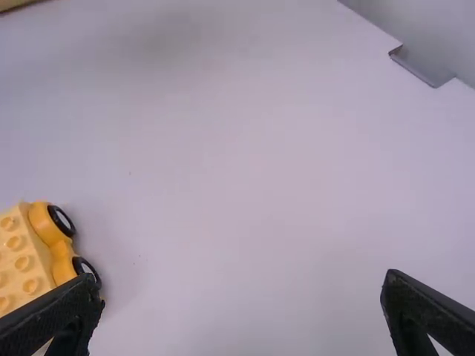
### camera to the studded yellow block at (35, 262) distance pls
Tell me briefly.
0.174 m.

### What lateral correction lines the TCP up with the studded yellow block at (35, 262)? Answer in a sentence.
It comes to 0.124 m to the left.

